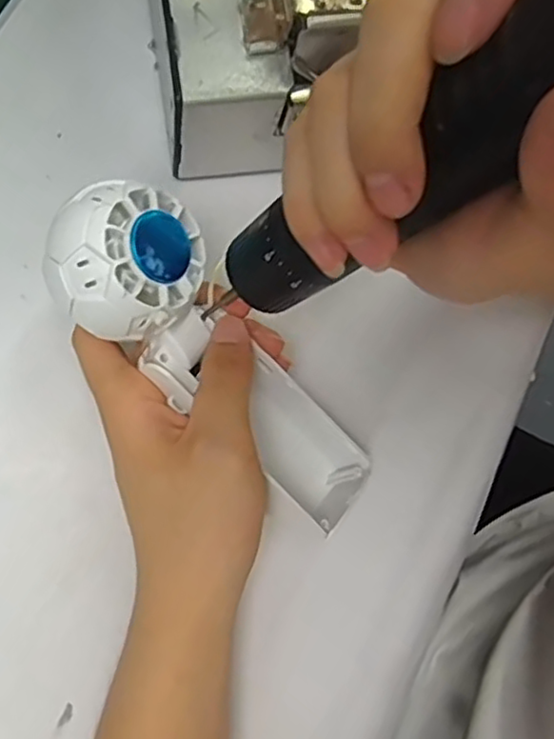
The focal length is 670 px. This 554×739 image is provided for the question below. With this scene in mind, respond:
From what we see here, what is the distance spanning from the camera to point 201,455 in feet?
0.81

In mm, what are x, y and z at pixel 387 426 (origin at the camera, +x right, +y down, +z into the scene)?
(52, 27, 345)

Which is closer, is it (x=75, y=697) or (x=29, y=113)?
(x=75, y=697)

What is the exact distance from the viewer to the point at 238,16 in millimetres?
281

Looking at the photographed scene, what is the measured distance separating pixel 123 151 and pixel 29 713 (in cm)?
27.2

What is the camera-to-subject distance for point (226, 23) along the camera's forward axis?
11.03 inches

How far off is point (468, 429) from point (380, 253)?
0.643 feet

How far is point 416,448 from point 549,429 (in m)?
0.95

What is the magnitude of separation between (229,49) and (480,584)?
1.240 ft

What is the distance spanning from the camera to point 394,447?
346 mm

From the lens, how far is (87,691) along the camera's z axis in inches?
11.80

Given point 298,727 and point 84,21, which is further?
point 84,21

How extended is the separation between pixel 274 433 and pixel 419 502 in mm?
84

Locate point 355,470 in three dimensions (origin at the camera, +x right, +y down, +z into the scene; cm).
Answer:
(3.3, 4.5, 30.9)

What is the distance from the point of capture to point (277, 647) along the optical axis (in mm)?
300

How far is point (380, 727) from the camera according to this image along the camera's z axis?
1.084 feet

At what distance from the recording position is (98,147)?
0.34 m

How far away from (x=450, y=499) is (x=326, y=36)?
0.741ft

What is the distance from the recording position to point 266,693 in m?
0.30

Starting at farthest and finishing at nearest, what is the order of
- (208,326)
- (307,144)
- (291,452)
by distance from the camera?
1. (291,452)
2. (208,326)
3. (307,144)

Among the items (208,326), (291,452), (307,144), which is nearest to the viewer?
(307,144)

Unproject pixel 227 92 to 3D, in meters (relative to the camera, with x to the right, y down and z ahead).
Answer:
(-0.022, -0.115, 0.276)
